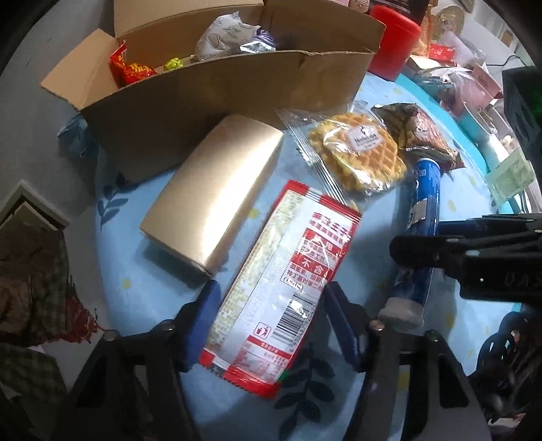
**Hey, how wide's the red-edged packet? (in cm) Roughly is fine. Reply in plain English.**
Something like 5 centimetres.

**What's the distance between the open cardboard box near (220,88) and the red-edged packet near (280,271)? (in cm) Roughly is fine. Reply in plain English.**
12 centimetres or so.

